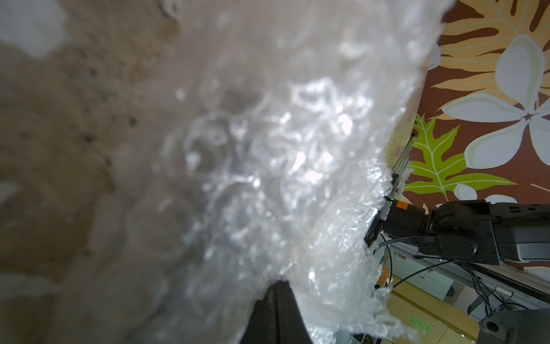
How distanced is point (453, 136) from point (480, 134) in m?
0.047

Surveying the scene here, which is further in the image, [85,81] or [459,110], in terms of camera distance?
[459,110]

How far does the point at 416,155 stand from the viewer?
0.555 meters

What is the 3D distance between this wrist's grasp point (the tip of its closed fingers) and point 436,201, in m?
0.669

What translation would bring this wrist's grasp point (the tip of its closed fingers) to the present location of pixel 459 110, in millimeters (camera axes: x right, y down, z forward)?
(450, -185, 369)

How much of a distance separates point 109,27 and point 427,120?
65.3 cm

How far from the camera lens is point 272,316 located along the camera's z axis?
0.215 feet

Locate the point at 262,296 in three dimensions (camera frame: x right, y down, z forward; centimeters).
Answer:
(-0.4, 4.6, 7.4)

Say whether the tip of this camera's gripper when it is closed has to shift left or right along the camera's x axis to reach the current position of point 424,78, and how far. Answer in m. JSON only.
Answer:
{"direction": "right", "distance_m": 0.355}

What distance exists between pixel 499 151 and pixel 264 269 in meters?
0.643

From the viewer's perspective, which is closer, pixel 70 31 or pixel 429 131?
pixel 70 31

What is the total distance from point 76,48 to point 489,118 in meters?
0.670

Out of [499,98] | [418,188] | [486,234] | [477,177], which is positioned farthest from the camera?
[418,188]

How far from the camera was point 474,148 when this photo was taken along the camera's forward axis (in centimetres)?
47.0

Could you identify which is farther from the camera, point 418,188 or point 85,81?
point 418,188

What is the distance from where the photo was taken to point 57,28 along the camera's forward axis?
0.112ft

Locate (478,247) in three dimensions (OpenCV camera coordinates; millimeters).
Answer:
(276, 98, 258)

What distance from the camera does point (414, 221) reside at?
31.3cm

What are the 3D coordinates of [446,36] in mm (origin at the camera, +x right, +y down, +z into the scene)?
(391, -281, 433)

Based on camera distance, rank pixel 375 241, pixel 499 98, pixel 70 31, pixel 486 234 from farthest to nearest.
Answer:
pixel 499 98 > pixel 375 241 > pixel 486 234 > pixel 70 31

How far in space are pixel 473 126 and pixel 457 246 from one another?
0.353 metres

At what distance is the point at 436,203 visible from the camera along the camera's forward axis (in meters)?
0.565

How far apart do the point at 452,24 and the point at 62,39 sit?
641 millimetres

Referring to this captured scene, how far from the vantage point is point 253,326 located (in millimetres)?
61

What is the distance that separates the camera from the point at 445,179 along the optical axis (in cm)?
52.7

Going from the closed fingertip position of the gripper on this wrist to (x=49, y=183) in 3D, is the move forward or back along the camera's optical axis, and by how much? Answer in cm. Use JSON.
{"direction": "back", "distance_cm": 5.7}

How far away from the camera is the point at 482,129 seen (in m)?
0.449
